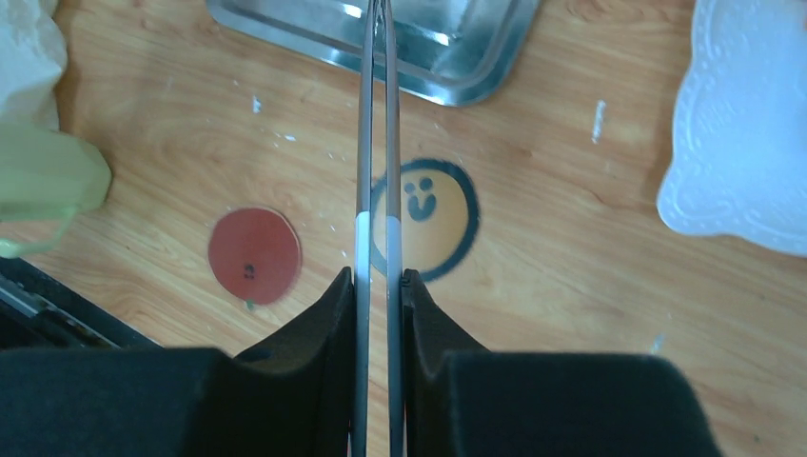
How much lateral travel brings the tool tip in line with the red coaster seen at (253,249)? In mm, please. left by 112 millimetres
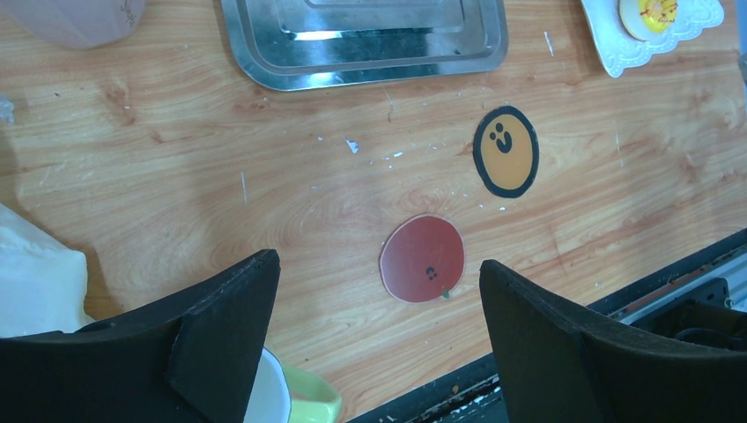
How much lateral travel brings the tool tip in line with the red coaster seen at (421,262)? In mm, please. right by 36 millimetres
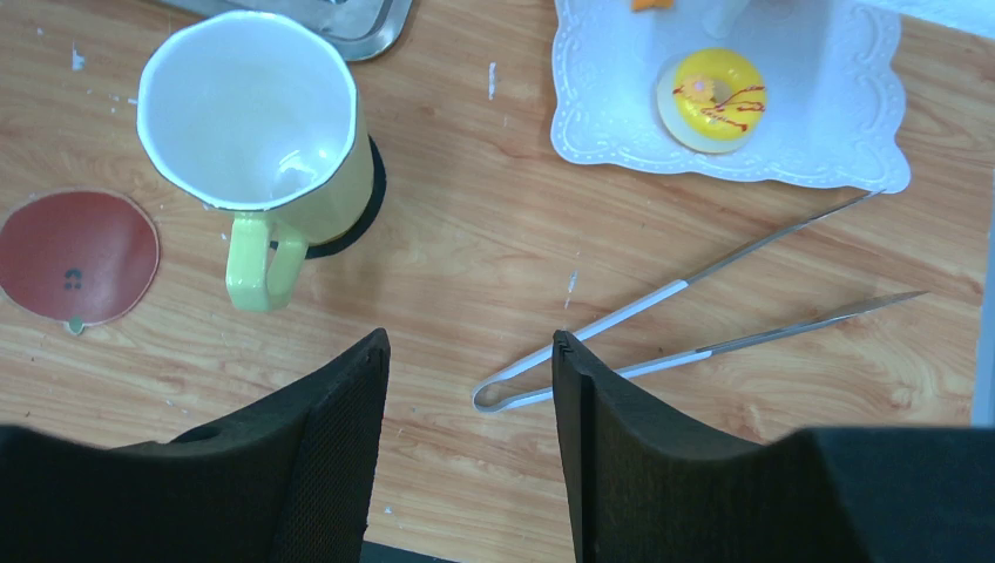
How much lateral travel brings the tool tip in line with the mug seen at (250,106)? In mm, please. left by 113 millimetres
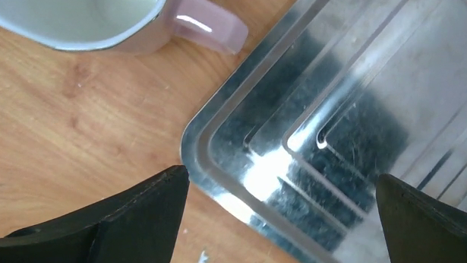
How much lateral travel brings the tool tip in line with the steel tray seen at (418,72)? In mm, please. right by 115 millimetres
